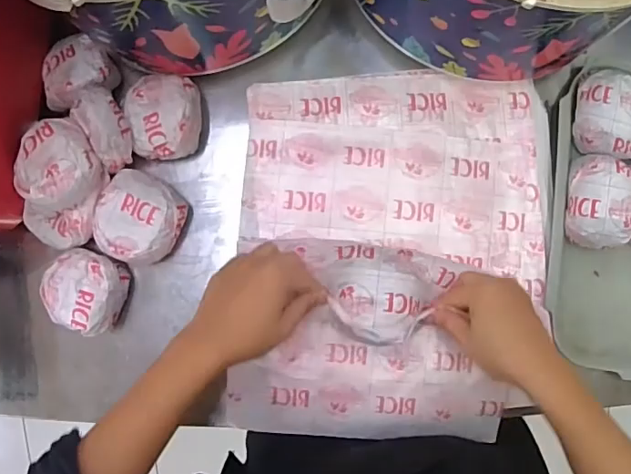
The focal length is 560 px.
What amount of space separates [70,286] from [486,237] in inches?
14.30

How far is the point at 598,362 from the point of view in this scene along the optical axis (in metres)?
0.467

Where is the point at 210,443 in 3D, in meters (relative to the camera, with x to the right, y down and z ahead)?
(-0.125, 0.236, 0.609)

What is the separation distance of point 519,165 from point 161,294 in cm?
34.0

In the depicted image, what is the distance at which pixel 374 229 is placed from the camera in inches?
18.72

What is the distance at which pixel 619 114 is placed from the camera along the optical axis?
42.7 centimetres

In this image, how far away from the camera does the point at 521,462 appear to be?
477mm

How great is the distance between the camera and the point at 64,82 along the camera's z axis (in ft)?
1.493

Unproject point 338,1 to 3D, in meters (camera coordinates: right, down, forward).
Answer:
(0.019, -0.231, 0.516)

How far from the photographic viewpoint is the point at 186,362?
0.374m

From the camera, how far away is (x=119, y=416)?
0.354 metres

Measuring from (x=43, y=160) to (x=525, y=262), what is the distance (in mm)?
420

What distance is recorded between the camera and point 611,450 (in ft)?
1.088

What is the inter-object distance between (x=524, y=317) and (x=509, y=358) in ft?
0.115

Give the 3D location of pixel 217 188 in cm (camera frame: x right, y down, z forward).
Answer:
(-8.8, -4.4, 49.7)

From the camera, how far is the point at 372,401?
0.470m
